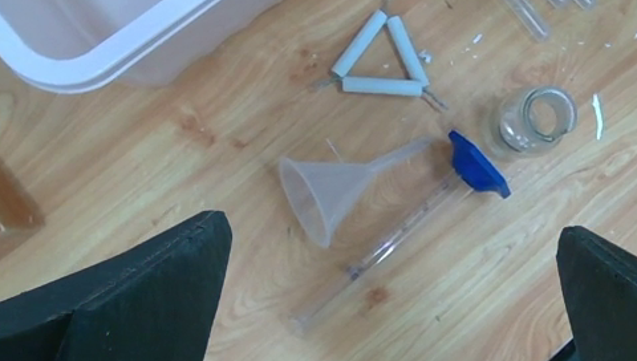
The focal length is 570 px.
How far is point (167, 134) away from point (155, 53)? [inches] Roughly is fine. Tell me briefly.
Somewhere around 4 inches.

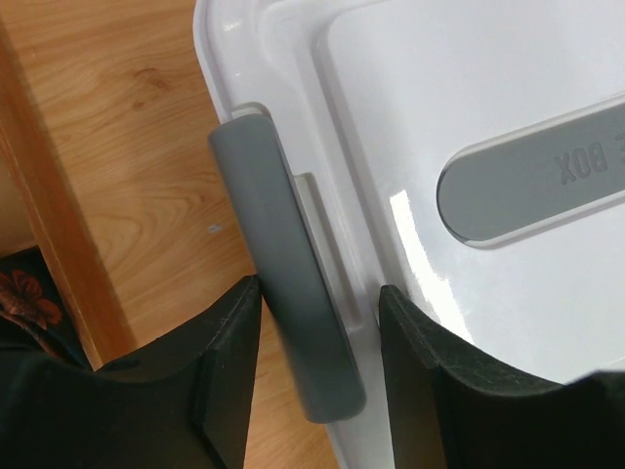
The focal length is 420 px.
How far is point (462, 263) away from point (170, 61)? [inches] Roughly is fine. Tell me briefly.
Somewhere around 9 inches.

